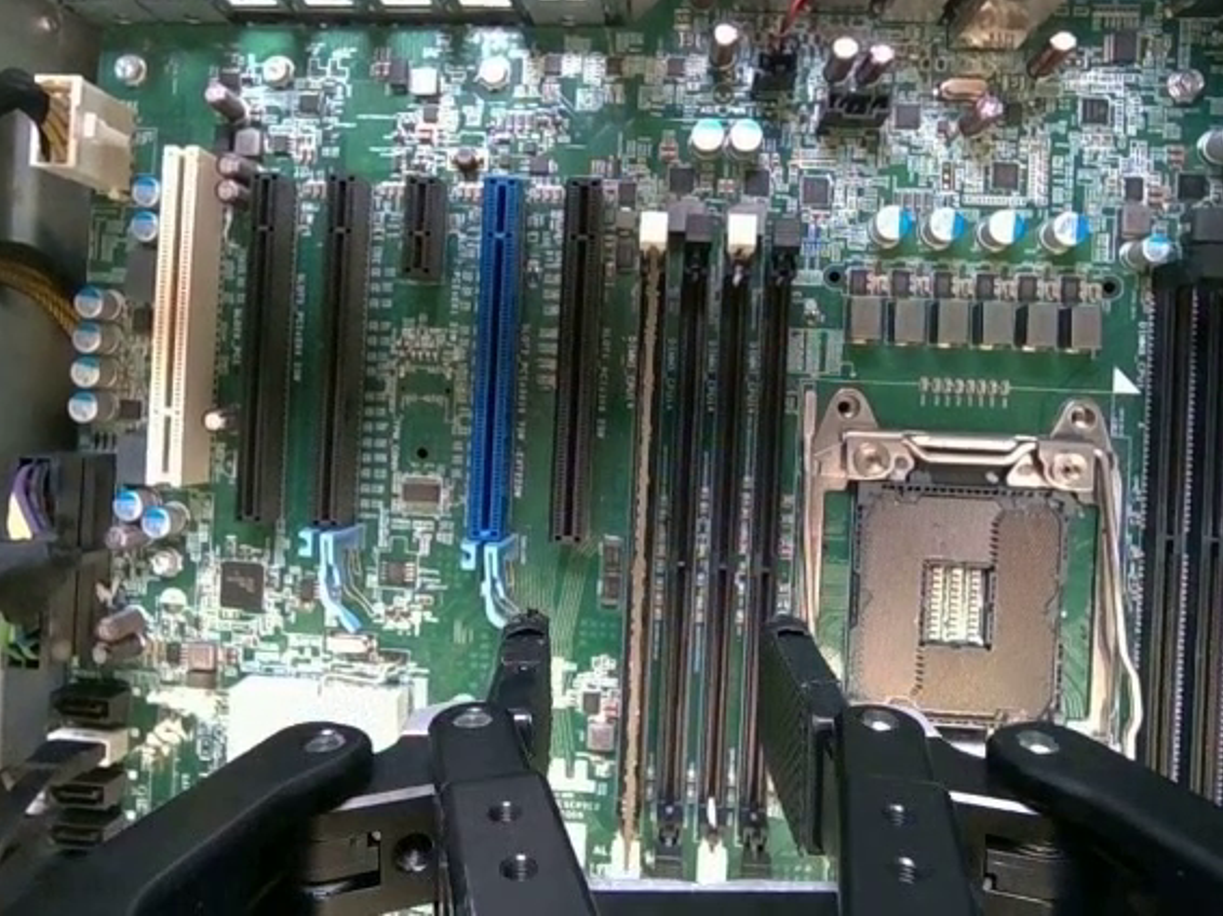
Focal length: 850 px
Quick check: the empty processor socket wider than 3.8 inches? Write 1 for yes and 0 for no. 0
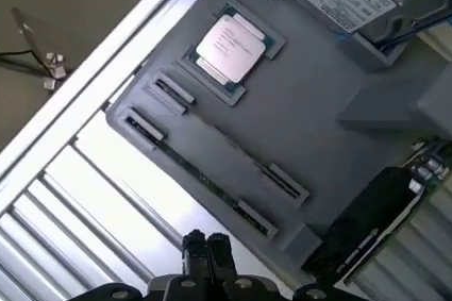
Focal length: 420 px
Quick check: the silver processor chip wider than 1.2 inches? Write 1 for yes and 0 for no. 1
